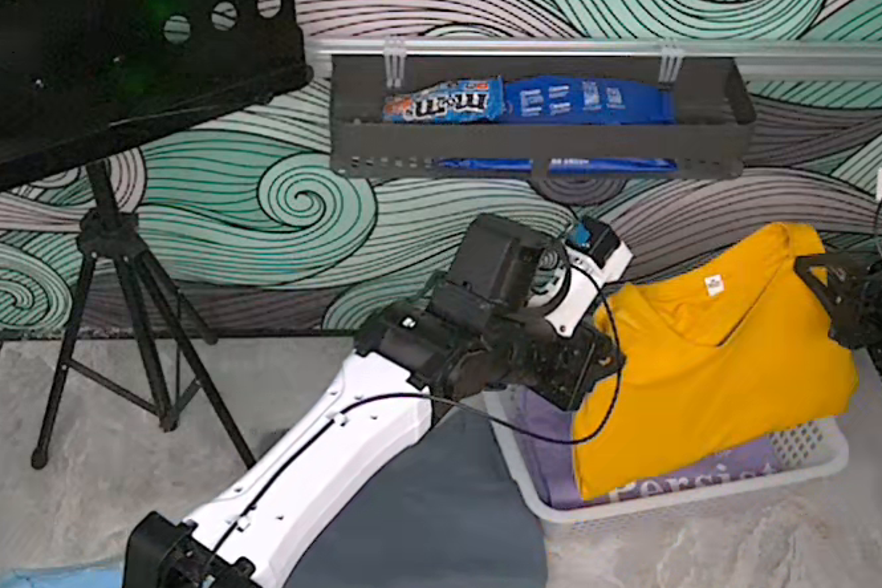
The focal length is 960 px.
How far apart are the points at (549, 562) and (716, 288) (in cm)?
33.8
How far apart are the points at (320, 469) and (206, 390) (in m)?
0.424
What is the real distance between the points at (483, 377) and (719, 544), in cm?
47.6
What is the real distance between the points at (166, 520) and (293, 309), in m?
0.699
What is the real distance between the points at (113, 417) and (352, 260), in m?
0.346
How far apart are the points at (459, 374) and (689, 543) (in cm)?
49.2
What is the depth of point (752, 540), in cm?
104.7
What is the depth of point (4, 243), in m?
1.170
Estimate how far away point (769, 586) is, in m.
1.013
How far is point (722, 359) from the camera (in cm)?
87.9
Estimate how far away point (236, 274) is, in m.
1.215
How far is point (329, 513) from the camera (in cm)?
61.5
